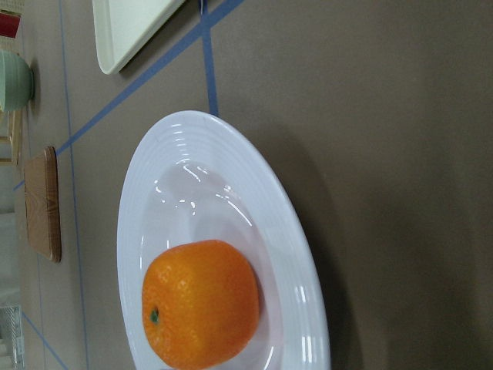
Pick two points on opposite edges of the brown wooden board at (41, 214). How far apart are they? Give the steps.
Actual size ≈ 20.0 cm
Opposite edges: (39, 154), (44, 256)
Size in pixels = √((44 − 39)² + (256 − 154)²) = 102 px
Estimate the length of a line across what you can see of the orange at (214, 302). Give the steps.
Actual size ≈ 6.6 cm
Opposite edges: (142, 316), (258, 294)
Size in pixels = √((258 − 142)² + (316 − 294)²) = 118 px
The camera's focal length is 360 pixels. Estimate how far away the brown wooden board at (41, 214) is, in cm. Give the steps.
Depth = focal length × actual size / size in pixels = 360 × 20.0 / 102 = 70.6 cm
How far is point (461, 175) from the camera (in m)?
0.126
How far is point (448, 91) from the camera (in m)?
0.128
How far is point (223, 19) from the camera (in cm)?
23.1
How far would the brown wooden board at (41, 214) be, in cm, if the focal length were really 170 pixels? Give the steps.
Depth = focal length × actual size / size in pixels = 170 × 20.0 / 102 = 33.3 cm
